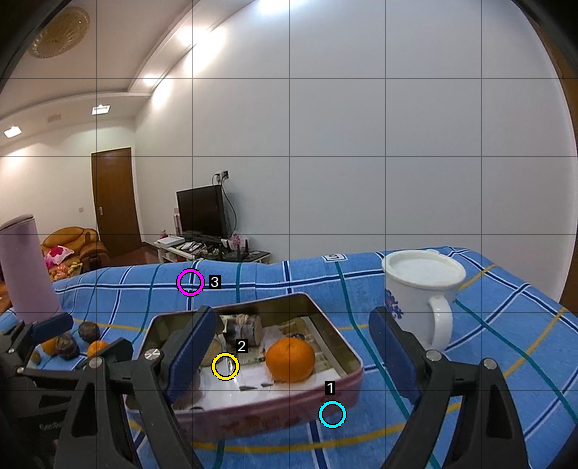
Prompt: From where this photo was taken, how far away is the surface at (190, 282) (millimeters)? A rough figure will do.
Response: approximately 327 mm

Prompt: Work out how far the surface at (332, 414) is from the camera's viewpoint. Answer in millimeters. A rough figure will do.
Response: approximately 152 mm

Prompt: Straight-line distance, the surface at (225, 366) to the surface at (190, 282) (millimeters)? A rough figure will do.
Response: approximately 162 mm

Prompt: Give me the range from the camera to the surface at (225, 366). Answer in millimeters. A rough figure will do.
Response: approximately 214 mm

